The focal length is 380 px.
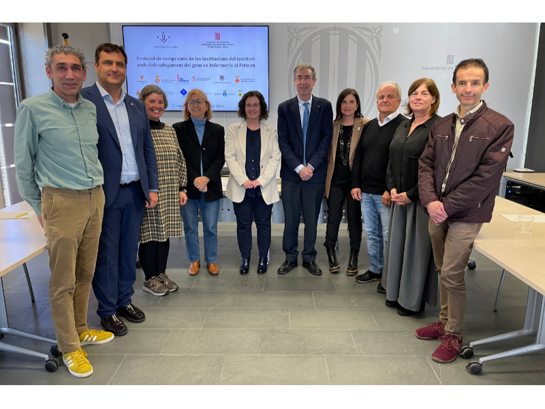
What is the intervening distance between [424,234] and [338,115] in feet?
4.73

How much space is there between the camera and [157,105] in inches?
119

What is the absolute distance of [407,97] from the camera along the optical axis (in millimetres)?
5164

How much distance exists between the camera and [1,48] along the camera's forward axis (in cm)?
480

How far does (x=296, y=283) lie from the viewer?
11.4ft

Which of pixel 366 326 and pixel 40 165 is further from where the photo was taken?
pixel 366 326

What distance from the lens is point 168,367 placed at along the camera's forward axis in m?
2.25

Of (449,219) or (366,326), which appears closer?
(449,219)

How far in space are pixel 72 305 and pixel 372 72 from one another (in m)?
4.58

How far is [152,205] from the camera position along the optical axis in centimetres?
279

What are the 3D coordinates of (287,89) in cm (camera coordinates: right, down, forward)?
(21, -162, 531)

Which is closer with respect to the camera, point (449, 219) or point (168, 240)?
point (449, 219)

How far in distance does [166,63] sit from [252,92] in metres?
2.38

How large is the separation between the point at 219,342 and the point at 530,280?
1.83 metres

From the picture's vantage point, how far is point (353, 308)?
9.87ft

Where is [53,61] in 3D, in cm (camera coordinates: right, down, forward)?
(-118, -77, 202)

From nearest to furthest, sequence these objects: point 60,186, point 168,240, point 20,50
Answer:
point 60,186
point 168,240
point 20,50

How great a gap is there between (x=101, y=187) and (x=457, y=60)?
4.89 metres

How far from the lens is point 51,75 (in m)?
2.08

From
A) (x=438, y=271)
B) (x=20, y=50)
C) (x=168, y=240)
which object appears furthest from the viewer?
(x=20, y=50)

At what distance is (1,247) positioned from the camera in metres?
2.19

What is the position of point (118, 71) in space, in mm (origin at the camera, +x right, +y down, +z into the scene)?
(-992, -856, 2420)

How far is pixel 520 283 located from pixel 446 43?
3312 millimetres
